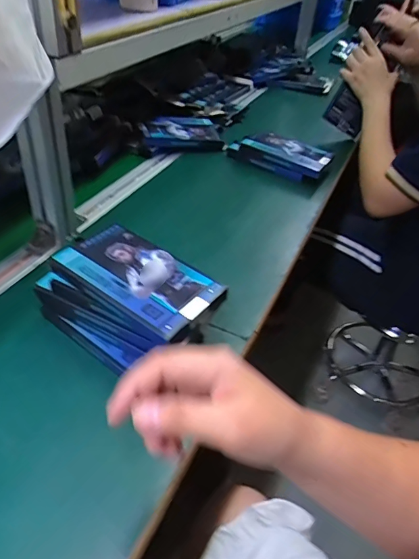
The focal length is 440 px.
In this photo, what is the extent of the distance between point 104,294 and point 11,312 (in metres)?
0.154

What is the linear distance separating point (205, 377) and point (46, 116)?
0.396 metres

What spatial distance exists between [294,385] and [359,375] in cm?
20.8

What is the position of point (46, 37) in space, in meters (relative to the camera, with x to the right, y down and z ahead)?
(-0.161, -0.239, 0.432)

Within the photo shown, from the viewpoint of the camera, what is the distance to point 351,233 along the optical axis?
1041 mm

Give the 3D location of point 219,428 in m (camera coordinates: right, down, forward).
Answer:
(0.006, 0.088, 0.257)

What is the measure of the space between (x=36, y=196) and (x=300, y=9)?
53.13 inches

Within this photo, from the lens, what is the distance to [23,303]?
52.4 centimetres

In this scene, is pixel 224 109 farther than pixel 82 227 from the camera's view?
Yes

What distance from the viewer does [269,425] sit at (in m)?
0.265

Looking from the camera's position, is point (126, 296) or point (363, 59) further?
point (363, 59)

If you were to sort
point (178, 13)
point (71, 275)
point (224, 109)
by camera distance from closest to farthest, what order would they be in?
point (71, 275)
point (178, 13)
point (224, 109)

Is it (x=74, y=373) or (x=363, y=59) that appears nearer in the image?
(x=74, y=373)

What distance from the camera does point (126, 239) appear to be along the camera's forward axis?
49.4 centimetres

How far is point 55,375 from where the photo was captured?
449mm

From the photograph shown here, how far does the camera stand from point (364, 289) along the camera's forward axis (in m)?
1.051

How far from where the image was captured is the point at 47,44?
0.435 metres

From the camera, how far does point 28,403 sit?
0.423m

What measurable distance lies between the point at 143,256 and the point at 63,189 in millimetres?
181

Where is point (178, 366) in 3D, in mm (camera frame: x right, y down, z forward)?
(-19, 54, 270)

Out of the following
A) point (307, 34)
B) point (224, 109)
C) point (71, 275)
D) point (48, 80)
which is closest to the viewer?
point (48, 80)

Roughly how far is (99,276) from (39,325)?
11.4cm

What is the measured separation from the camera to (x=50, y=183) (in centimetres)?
55.4
